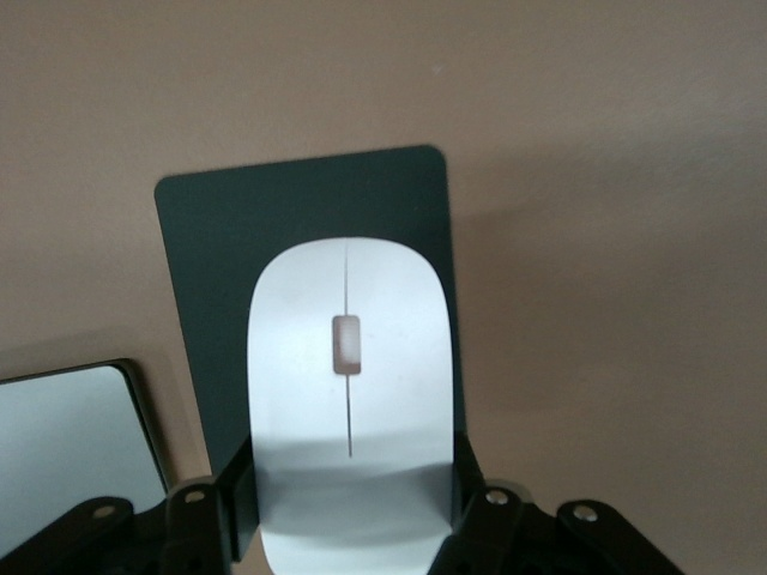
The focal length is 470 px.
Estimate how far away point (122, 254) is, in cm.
26.8
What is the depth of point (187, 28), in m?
0.241
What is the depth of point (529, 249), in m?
0.257
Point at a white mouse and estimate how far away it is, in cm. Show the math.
Location: (350, 356)
Opposite edges: (249, 406), (452, 406)
Size in the image = 452 - 249 = 203 px
Actual size ≈ 5.6 cm
Depth = focal length * actual size / size in the image = 470 * 5.6 / 203 = 13.0 cm
